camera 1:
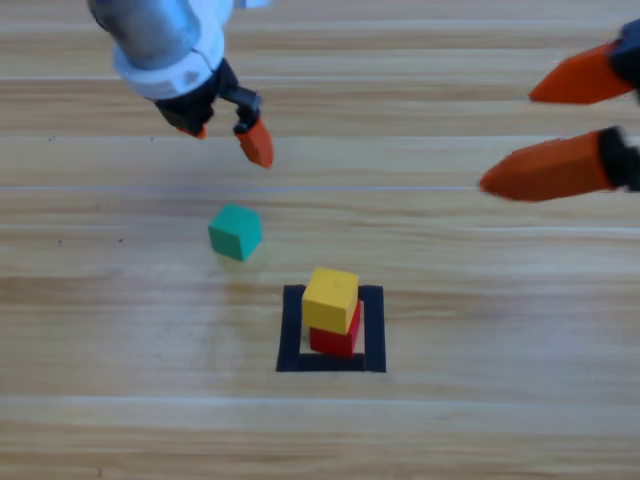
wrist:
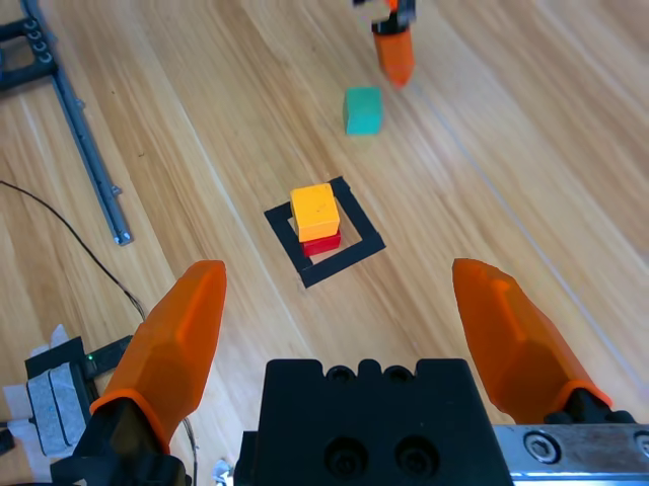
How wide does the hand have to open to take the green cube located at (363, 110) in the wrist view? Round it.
approx. 5 cm
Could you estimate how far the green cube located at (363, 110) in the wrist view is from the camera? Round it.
approx. 46 cm
